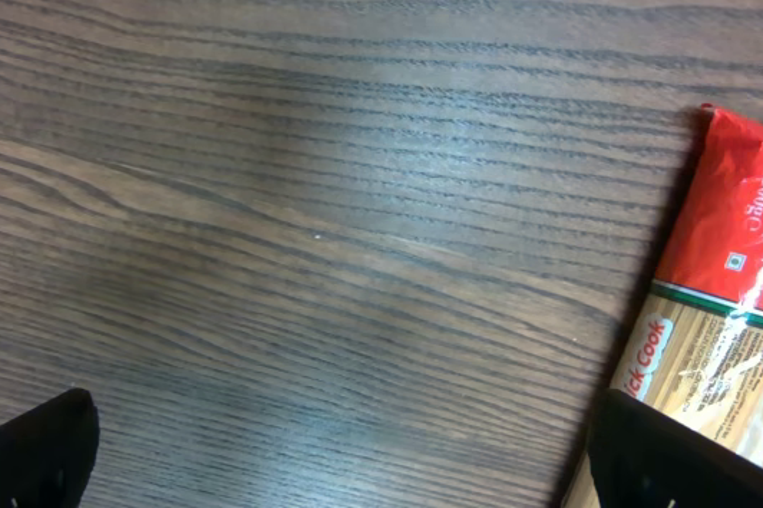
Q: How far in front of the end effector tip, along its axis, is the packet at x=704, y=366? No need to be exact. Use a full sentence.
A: The remaining forward travel before the fingers are even with the packet at x=704, y=366 is 5 centimetres.
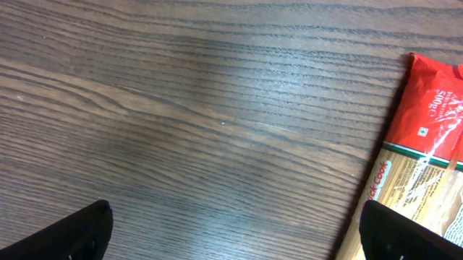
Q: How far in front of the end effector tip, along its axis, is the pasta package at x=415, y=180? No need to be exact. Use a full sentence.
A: The remaining forward travel before the fingers are even with the pasta package at x=415, y=180 is 6 centimetres.
